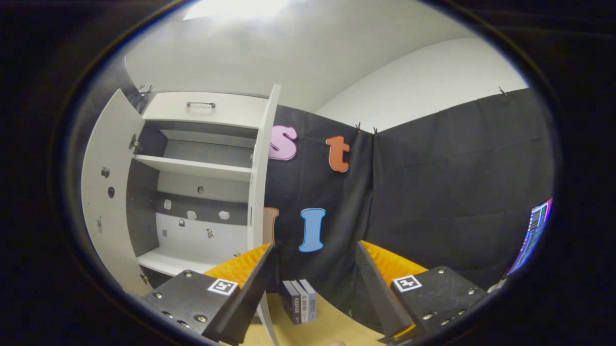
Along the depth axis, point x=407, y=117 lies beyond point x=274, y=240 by 19.7 centimeters.
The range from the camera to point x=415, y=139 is 87.2 centimeters.
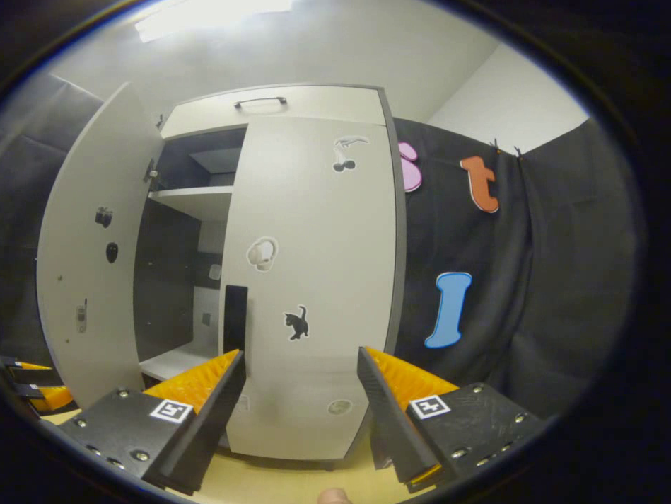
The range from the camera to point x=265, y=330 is 31.3 centimeters.
